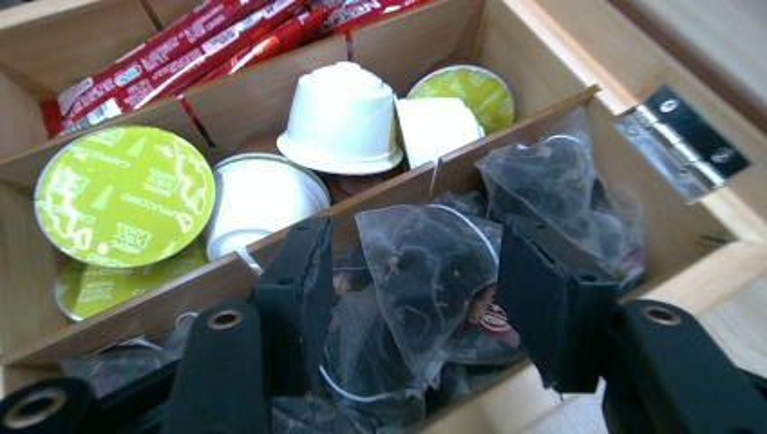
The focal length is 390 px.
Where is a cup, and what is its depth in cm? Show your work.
Position in the image: (337, 140)
Endpoints: (331, 173), (366, 70)
Size in the image = sqrt((366 - 331)^2 + (173 - 70)^2) = 109 px
Physical size ≈ 4.2 cm
Depth = focal length * physical size / size in the image = 390 * 4.2 / 109 = 15.0 cm
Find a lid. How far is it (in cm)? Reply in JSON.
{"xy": [125, 187], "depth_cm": 13.3}
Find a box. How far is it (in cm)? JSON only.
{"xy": [570, 53], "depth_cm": 15.4}
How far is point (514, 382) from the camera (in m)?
0.104
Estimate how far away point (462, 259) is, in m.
0.130
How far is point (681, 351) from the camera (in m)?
0.056
